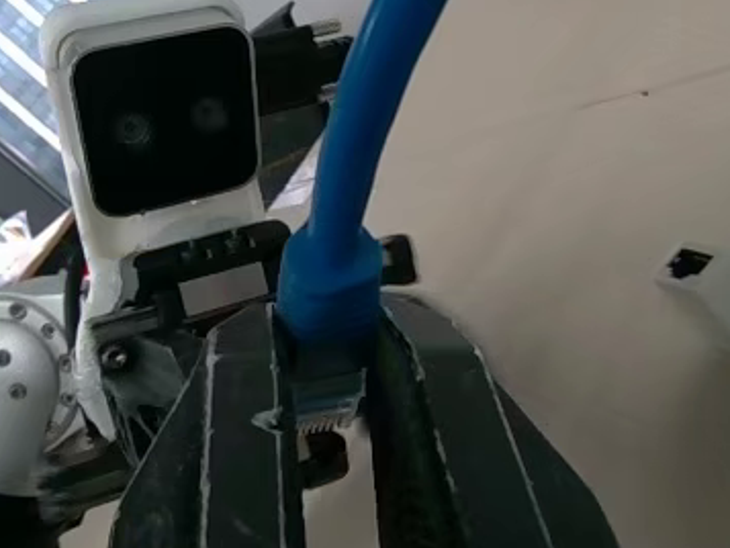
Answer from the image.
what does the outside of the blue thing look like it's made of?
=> flexible plastic or rubber
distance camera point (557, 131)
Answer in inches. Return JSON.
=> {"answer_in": 16.4}
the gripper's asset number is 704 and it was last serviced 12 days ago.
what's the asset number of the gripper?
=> the gripper's asset number is 704.
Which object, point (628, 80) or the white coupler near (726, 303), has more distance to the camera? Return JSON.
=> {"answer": "point (628, 80)"}
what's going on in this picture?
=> a dark gripper is holding the plug end of a blue network cable above a pale surface, with a small white piece with a dark opening off to the right.
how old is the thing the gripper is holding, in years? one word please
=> unknown
